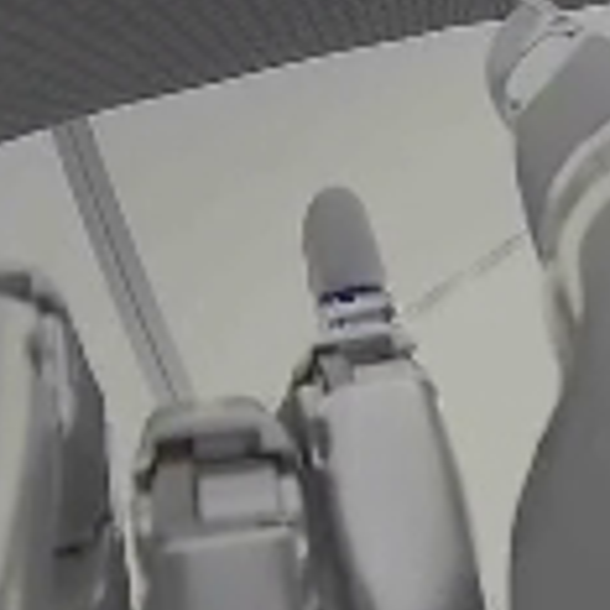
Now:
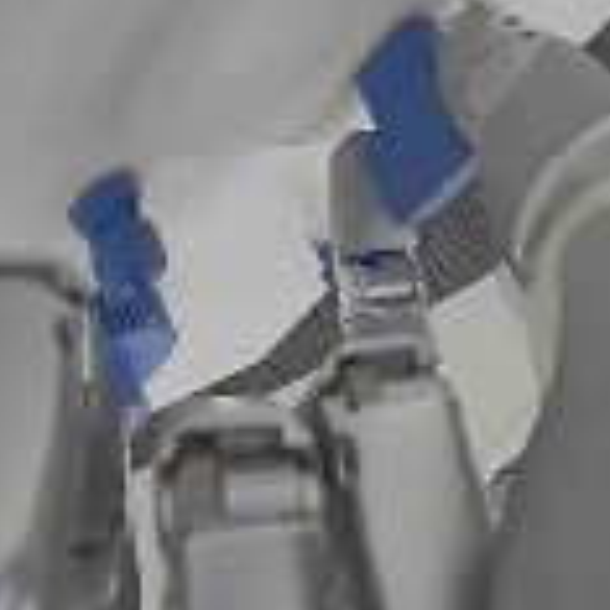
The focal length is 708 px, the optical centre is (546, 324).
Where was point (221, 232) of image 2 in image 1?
out of view
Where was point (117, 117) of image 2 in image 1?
out of view
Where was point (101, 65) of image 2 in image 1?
out of view
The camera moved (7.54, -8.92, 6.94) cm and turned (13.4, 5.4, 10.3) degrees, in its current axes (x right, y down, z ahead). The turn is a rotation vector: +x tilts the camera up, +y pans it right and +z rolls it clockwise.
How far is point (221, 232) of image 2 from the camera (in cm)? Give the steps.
Match in image 1: out of view, so can't triangulate
Estimated depth ≈ 17.3 cm
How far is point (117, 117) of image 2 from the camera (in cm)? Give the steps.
Match in image 1: out of view, so can't triangulate
Estimated depth ≈ 10.2 cm
